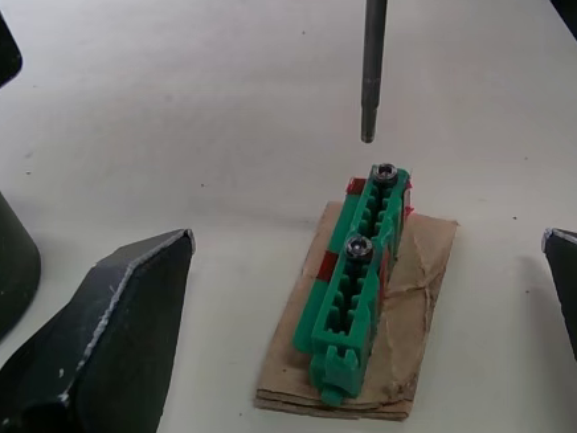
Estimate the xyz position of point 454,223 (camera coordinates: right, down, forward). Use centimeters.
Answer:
(3.7, 0.1, 11.6)

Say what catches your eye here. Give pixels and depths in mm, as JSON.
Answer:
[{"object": "small green-and-tan block", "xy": [356, 294], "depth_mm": 94}]

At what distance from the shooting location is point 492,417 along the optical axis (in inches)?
3.32

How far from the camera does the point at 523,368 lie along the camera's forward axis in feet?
0.294

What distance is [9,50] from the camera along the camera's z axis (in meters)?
0.083

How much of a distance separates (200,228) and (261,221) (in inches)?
0.56

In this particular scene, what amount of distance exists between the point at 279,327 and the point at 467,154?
0.227 ft

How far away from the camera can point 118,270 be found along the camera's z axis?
3.16 inches

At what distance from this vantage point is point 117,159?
149mm

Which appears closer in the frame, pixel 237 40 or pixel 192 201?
pixel 192 201

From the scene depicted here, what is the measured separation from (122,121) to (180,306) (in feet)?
0.272

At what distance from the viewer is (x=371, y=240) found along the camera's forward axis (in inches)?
3.84

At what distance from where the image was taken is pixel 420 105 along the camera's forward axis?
0.152 meters

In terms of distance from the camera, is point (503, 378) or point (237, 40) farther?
point (237, 40)

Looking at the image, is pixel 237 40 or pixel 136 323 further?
pixel 237 40

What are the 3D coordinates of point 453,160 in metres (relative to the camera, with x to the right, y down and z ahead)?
(0.042, -0.015, 0.132)

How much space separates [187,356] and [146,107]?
0.092 metres

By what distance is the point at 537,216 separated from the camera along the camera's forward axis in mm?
115
